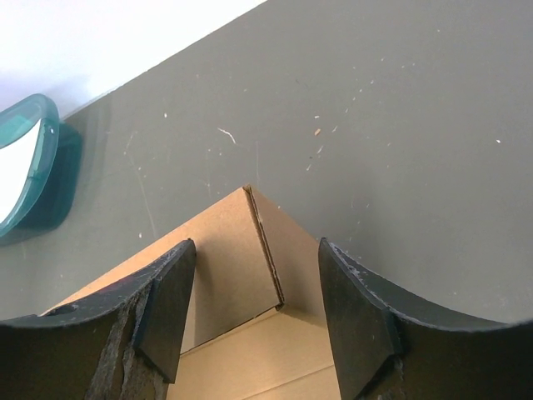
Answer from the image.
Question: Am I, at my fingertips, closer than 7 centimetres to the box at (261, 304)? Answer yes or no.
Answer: Yes.

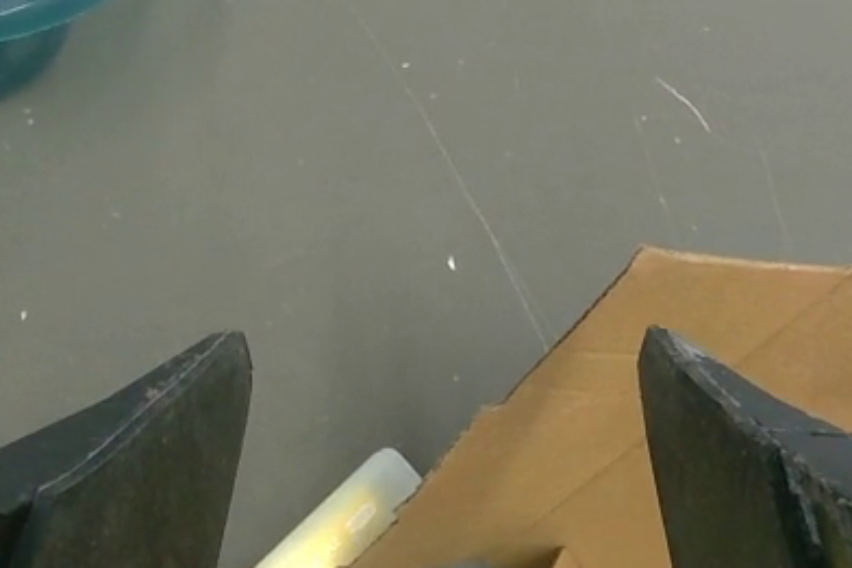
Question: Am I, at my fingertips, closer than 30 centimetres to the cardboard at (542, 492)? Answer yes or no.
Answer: Yes.

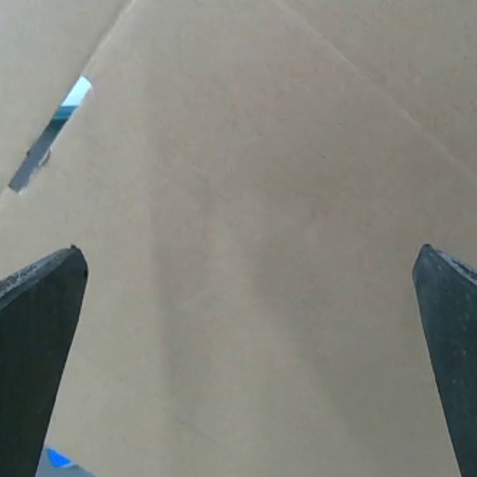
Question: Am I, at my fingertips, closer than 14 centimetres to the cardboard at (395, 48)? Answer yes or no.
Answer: Yes.

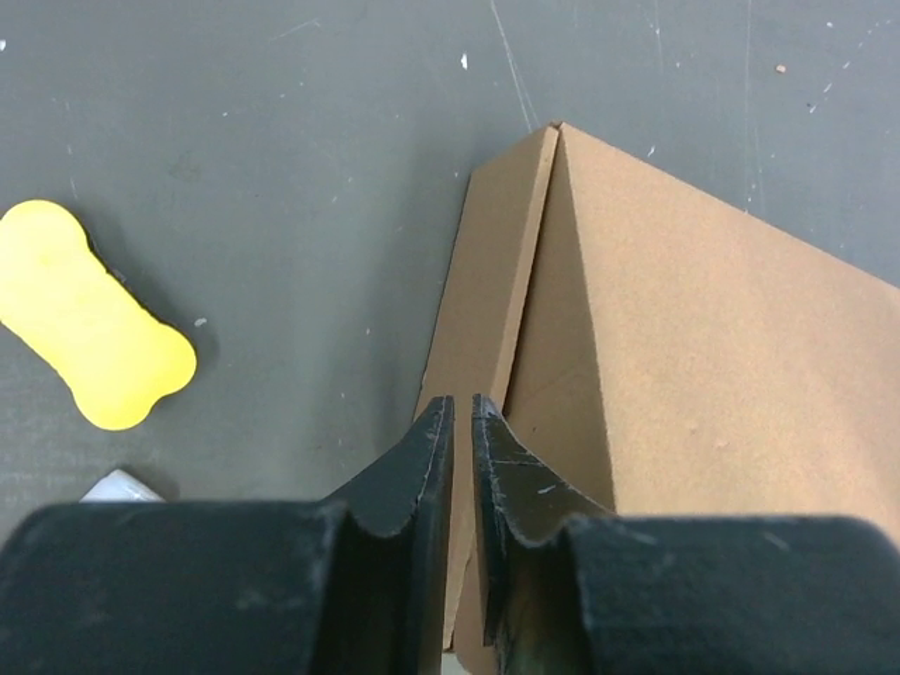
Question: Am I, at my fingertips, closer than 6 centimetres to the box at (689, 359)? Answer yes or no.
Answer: No.

